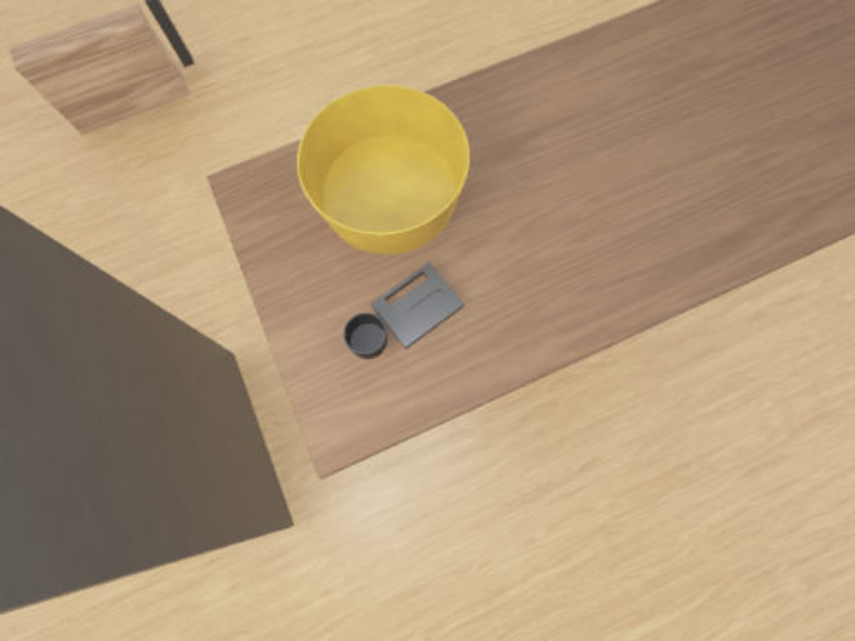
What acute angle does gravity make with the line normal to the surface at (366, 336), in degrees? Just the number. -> 1
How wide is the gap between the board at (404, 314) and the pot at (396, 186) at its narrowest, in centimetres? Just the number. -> 3.2
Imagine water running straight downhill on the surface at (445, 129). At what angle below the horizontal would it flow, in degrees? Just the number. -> 81
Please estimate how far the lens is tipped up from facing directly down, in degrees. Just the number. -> 17
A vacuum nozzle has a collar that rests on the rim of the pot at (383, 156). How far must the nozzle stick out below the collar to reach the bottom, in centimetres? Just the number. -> 9.8
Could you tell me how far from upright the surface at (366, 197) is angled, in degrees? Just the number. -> 90
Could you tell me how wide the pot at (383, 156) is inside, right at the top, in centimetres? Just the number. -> 25.0
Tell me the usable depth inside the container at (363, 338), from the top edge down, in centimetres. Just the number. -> 4.4
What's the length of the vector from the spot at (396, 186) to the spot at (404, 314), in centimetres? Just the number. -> 22.7
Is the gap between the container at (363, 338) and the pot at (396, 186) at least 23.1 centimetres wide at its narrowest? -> nope
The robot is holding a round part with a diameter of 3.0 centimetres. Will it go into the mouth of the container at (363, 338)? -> yep
